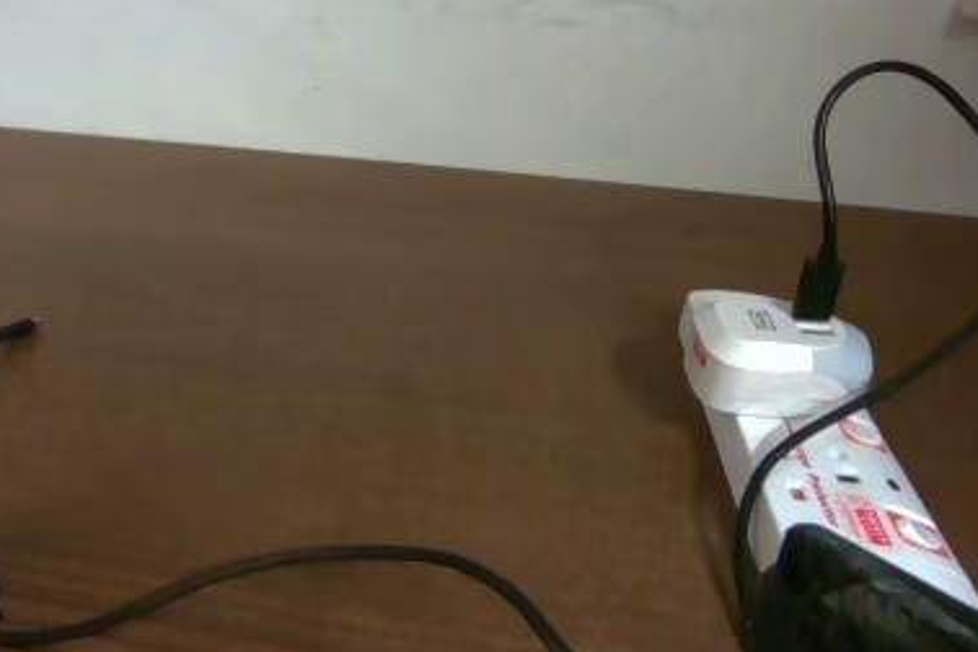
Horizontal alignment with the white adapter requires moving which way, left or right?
right
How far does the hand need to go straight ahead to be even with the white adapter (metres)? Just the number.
0.220
